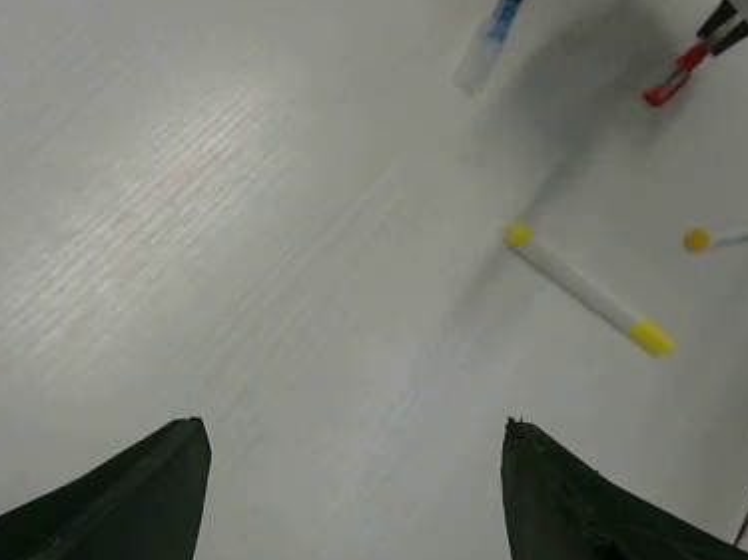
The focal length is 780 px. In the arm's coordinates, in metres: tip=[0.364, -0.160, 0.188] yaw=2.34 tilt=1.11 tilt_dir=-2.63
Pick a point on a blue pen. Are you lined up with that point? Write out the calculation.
Blue pen: at (475, 68)
Where the gripper would land if lowered straight down: (161, 465)
Error right in the picture ≈ 0.149 m
Error up in the picture ≈ 0.202 m
Picture right, in the arm's axes = (cos(yaw), sin(yaw)) = (cos(2.34), sin(2.34)) = (-0.696, 0.718)
Picture up, in the arm's axes = (-sin(yaw), cos(yaw)) = (-0.718, -0.696)
Move = error right × picture right + error up × picture up = 0.149 × (-0.696, 0.718) + 0.202 × (-0.718, -0.696) = (-0.249, -0.034) m
Goal = tip + move = (0.364, -0.160) + (-0.249, -0.034) = (0.115, -0.194) m
Distance to move = √((-0.249)² + (-0.034)²) = 0.251 m
Lined up (within 0.02 m)? 0.251 ≥ 0.02, so no
